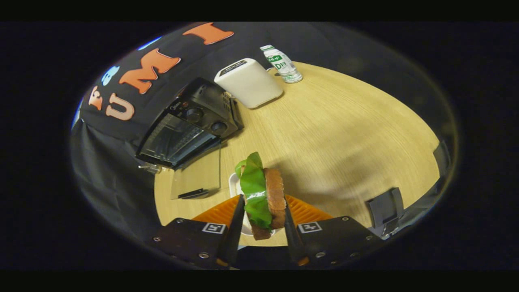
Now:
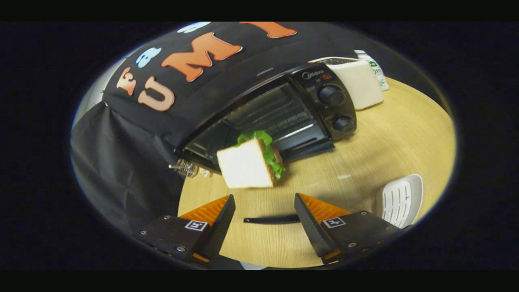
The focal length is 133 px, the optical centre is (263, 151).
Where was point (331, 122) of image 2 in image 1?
[209, 128]
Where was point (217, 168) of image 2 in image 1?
[167, 164]
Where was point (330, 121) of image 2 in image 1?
[208, 128]
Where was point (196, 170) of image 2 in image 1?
[160, 167]
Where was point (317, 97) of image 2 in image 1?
[193, 116]
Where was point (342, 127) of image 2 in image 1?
[219, 130]
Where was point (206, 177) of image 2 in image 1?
[166, 171]
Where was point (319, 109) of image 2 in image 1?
[199, 122]
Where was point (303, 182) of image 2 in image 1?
[208, 169]
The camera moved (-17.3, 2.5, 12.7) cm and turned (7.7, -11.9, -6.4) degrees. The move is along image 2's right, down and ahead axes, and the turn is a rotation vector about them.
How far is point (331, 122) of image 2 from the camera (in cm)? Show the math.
Same point in image 1: (209, 128)
Lens distortion: too large to triangulate
Depth by eye: about 20.8 cm
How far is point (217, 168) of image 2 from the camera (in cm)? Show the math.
Same point in image 1: (167, 164)
Lens distortion: too large to triangulate
Depth by eye: about 35.0 cm
